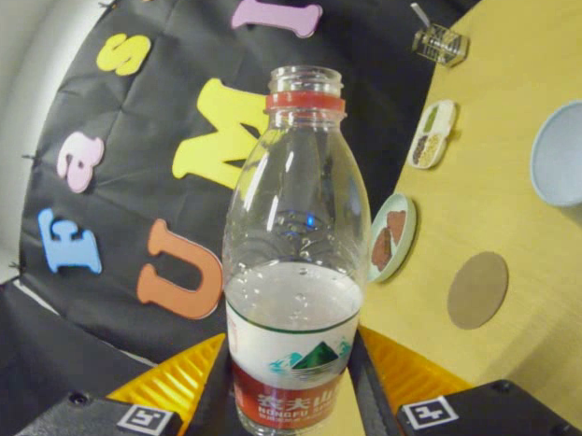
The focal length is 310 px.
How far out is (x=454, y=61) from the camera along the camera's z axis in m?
0.51

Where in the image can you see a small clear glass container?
(439, 43)

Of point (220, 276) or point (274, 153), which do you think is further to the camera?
point (220, 276)

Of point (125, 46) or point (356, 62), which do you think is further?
point (125, 46)

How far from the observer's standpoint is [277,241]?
96mm

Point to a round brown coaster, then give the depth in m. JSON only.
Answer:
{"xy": [477, 289], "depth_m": 0.285}

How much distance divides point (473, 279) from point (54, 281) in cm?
135.8

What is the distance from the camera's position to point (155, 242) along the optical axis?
877 mm

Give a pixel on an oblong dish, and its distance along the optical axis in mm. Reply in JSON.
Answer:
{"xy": [432, 133], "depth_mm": 538}

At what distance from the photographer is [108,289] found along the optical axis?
2.988ft

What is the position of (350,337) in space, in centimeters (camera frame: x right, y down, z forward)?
(2.4, 5.4, 11.2)

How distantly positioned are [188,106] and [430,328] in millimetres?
905

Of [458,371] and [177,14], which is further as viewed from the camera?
[177,14]

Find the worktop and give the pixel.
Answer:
(576,35)

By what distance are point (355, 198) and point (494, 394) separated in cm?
9.0

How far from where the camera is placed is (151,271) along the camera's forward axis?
881 mm

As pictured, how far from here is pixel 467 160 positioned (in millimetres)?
417

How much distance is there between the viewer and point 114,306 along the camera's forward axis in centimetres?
89.2

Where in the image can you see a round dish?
(392,236)

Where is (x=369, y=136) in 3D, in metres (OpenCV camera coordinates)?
(0.204, -0.241, 0.753)

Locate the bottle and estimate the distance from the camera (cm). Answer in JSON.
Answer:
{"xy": [294, 259], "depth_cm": 9.6}

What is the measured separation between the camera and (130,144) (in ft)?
2.94

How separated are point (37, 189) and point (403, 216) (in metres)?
1.38
